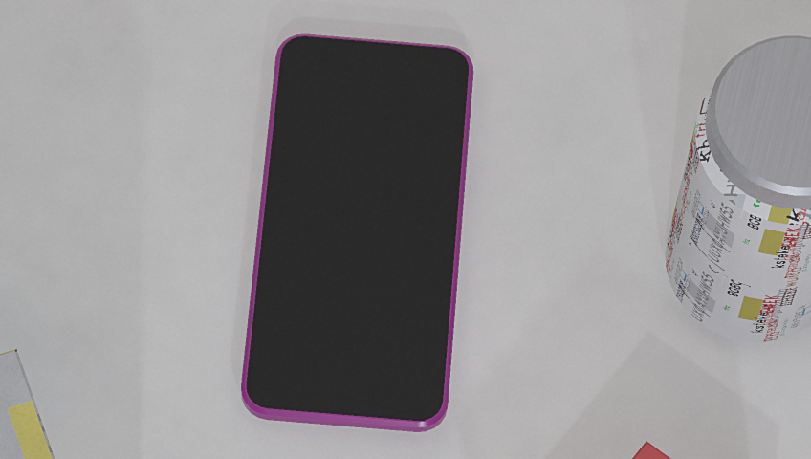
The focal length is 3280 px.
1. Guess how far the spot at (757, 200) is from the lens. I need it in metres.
approx. 1.13 m
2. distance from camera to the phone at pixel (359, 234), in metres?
approx. 1.24 m
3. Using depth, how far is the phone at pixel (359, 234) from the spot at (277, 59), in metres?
approx. 0.08 m
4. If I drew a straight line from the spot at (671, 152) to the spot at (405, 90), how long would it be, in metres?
approx. 0.11 m
